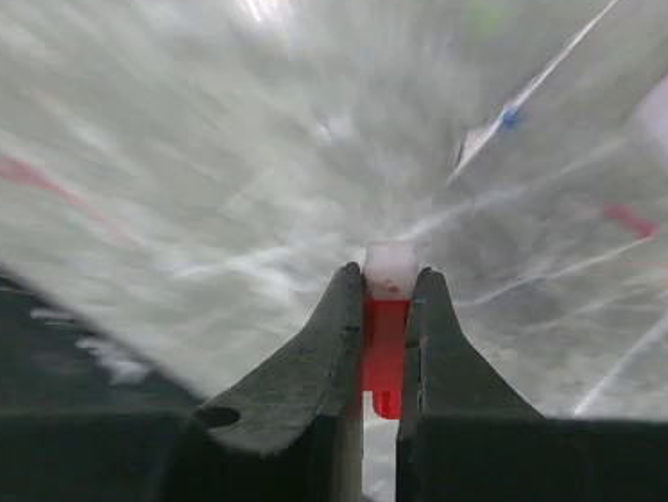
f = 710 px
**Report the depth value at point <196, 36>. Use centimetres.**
17.8 centimetres

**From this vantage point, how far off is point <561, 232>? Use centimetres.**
19.1 centimetres

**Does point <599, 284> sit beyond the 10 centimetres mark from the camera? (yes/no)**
yes

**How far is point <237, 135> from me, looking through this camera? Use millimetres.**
189 millimetres

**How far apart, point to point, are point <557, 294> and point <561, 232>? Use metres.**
0.020 metres

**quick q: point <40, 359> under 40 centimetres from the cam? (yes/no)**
yes

